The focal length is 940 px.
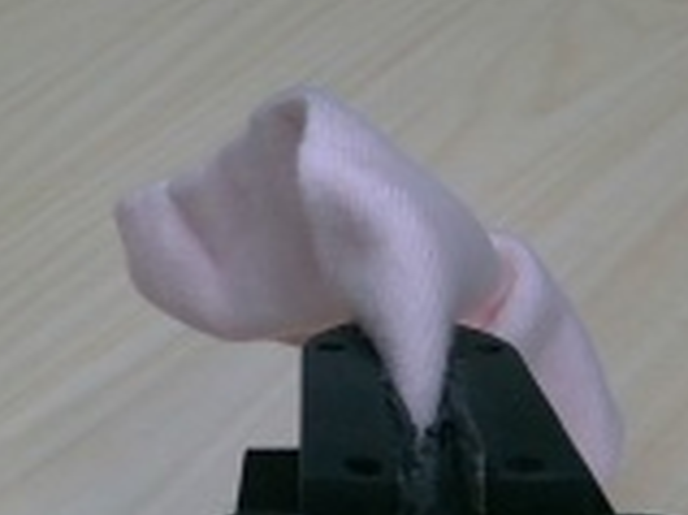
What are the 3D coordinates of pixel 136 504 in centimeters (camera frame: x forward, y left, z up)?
(21.7, 4.9, -5.9)

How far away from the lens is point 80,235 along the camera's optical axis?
274 millimetres

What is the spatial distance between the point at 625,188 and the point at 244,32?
5.58 inches

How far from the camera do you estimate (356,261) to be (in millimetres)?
114

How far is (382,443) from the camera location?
8.6 centimetres

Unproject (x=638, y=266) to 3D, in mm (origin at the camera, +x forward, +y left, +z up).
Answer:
(265, -82, -3)

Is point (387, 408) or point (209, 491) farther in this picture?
point (209, 491)

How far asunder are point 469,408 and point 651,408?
157 mm

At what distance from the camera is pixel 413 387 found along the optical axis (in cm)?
10.4

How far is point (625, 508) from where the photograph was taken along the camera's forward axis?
215 millimetres

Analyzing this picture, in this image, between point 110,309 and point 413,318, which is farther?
point 110,309

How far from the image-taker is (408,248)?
0.362ft

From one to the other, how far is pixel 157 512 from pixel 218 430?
0.085 feet

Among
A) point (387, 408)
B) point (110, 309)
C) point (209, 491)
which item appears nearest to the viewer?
point (387, 408)

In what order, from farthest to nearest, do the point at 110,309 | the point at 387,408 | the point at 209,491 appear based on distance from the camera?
the point at 110,309, the point at 209,491, the point at 387,408

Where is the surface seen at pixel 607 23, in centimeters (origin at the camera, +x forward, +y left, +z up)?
(33.9, -9.1, 8.0)

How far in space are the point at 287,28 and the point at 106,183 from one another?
93 millimetres

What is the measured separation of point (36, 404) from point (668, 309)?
169 mm

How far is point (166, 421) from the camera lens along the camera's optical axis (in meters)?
0.23

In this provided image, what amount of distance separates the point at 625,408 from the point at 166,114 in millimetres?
170

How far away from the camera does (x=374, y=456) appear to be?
8.4cm

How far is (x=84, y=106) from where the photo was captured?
0.31 m
